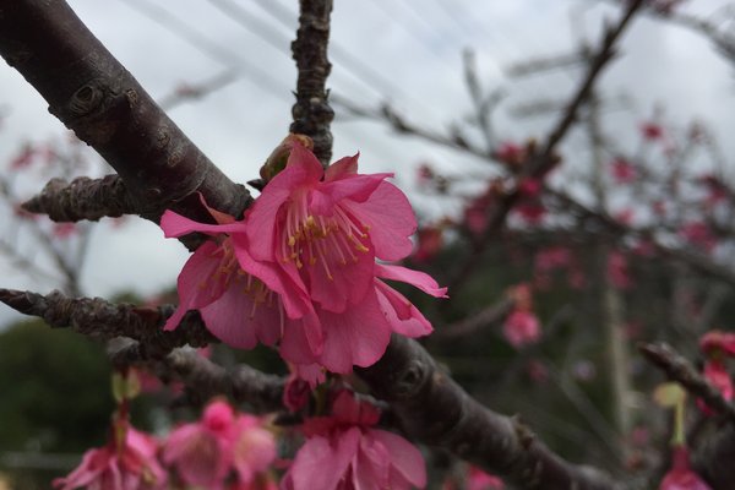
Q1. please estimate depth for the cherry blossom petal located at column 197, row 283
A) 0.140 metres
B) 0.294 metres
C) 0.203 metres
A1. A

